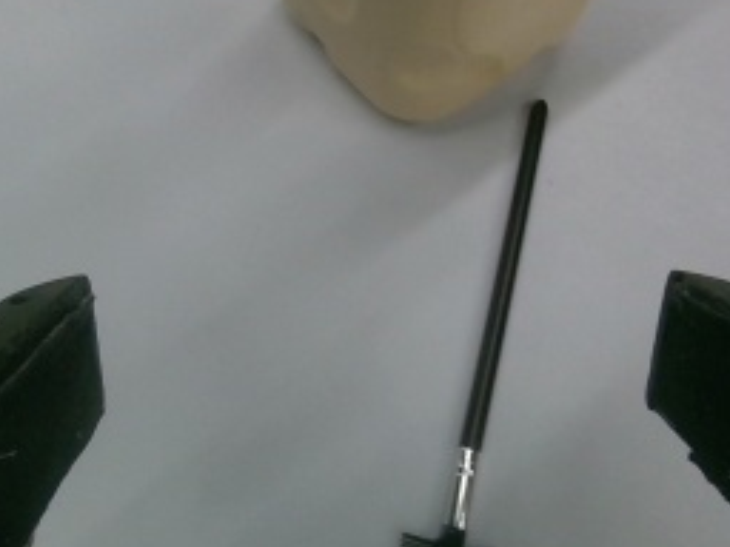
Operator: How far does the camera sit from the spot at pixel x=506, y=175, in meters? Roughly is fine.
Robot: Roughly 0.20 m.
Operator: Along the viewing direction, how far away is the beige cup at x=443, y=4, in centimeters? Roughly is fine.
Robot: Roughly 15 cm.
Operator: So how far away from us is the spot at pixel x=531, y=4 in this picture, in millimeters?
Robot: Roughly 166 mm.
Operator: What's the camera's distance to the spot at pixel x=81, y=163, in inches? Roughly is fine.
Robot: Roughly 8 in.
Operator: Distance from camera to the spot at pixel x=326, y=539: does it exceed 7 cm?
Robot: Yep.
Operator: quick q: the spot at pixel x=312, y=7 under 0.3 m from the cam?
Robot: Yep.
